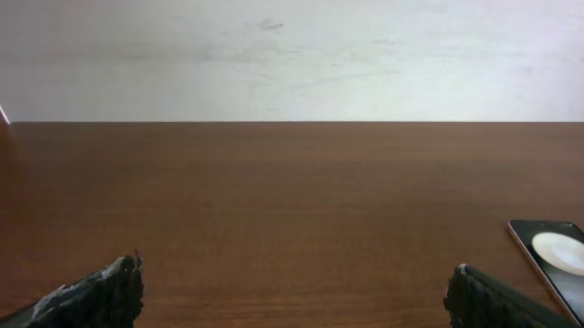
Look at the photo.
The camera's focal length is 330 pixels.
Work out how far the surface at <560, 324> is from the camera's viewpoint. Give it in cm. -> It's 6.1 cm away.
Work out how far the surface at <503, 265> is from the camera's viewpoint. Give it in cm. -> It's 31.6 cm away.
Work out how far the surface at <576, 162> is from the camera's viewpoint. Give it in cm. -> It's 48.4 cm away.
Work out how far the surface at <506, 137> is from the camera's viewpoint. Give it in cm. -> It's 56.0 cm away.
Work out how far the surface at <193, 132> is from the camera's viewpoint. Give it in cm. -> It's 59.5 cm away.
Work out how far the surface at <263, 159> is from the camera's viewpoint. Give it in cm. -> It's 50.8 cm away.
